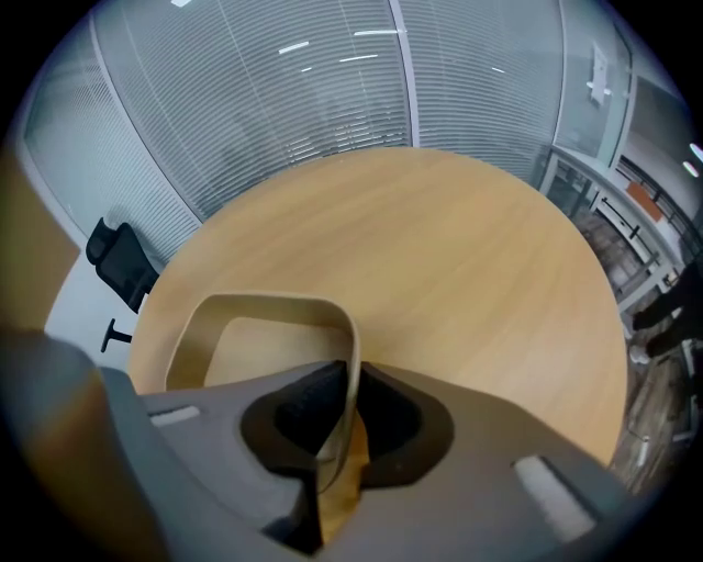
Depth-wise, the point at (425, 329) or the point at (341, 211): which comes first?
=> point at (425, 329)
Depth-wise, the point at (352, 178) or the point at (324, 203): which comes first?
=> point at (324, 203)
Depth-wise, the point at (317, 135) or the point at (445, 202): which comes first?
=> point at (445, 202)
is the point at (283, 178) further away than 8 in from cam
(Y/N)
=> Y
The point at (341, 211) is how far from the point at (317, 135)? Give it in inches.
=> 21.2
